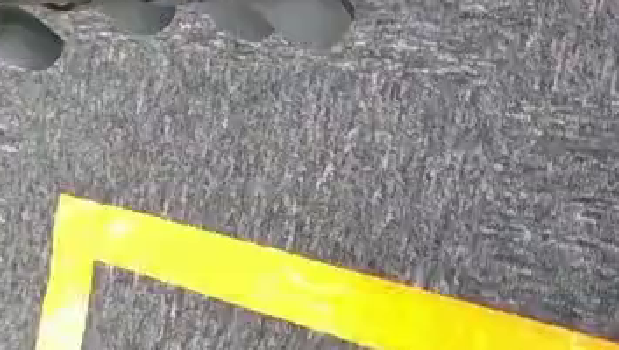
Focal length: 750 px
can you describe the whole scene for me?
the camera is looking down at a mottled grey, carpet-like surface. a strip of bright yellow tape makes a corner across the lower part of the view and runs off the edges. some dark grey rounded shapes, maybe part of the gripper, poke in along the top left.
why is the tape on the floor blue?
it's not blue, it's yellow
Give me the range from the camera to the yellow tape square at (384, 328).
around 60.4 cm
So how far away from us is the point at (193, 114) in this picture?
around 66.4 cm
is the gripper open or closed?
can't tell from this view
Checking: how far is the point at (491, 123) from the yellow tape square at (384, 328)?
around 17.3 cm
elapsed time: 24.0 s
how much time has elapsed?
24.0 seconds have elapsed.
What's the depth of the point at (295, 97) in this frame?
around 63.0 cm
